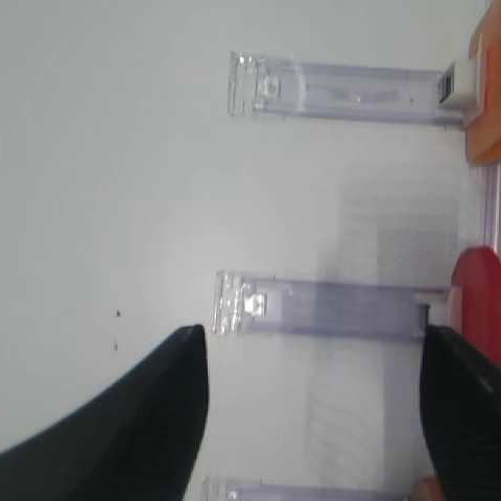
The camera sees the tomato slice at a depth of 10 inches.
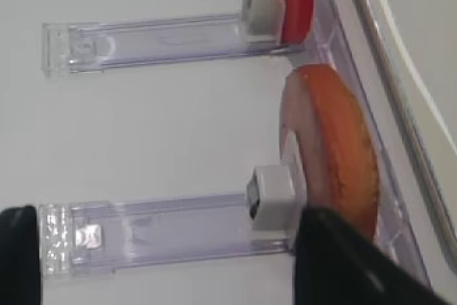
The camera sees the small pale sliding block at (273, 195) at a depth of 12 inches.
